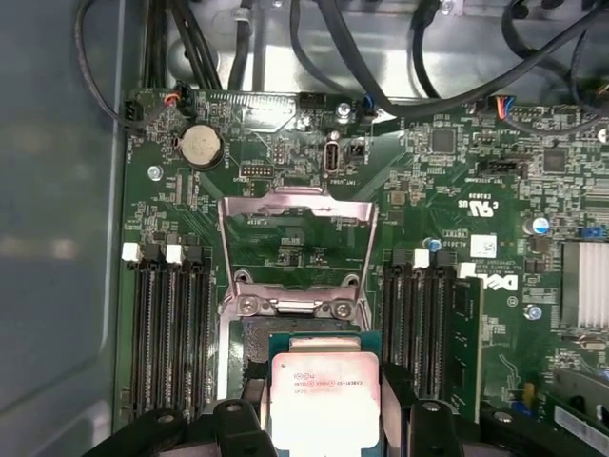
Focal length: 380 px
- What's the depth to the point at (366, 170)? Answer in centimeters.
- 19.5 centimeters.
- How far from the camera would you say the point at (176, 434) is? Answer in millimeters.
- 99 millimeters.
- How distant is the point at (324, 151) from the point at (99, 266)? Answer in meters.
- 0.121 meters.
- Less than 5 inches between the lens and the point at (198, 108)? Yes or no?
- No.
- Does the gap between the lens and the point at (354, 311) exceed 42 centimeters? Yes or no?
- No.
